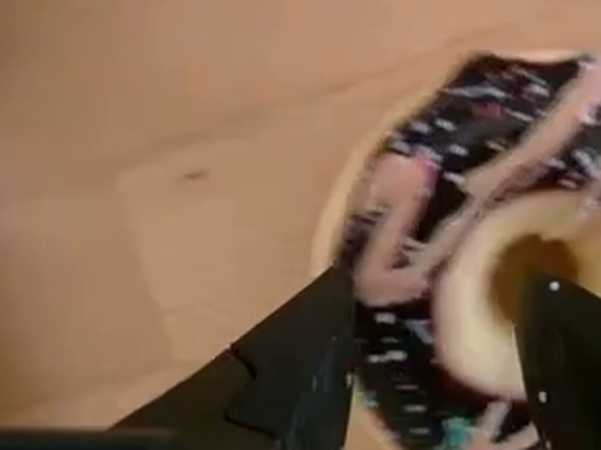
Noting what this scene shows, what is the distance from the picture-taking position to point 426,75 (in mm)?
138

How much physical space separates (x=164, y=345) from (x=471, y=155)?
0.09 metres

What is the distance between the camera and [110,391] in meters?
0.16

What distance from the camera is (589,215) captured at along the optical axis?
0.11m

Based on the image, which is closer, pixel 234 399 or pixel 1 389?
pixel 234 399

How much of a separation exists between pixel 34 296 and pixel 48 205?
0.02m

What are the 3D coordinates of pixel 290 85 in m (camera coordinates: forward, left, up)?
(0.144, 0.002, 0.030)

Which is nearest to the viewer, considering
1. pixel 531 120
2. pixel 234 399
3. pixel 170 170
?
pixel 234 399

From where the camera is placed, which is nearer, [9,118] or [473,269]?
[473,269]

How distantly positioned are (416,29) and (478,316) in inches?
2.46

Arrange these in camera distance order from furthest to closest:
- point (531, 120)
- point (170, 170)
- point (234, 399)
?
point (170, 170) → point (531, 120) → point (234, 399)

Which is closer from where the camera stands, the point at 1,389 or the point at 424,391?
the point at 424,391

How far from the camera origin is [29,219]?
16.1 centimetres

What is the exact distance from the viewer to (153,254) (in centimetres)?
15.6

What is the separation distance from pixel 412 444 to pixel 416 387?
0.01 metres

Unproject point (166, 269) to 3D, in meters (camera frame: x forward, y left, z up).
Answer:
(0.155, 0.030, -0.010)

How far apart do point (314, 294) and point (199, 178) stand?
6.7cm

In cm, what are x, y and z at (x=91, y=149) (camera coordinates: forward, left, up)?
(15.5, 4.7, 1.7)

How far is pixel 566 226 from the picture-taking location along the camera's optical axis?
10.7 centimetres

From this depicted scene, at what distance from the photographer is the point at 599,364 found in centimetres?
7.2

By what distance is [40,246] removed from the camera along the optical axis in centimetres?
16.1

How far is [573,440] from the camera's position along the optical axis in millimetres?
80
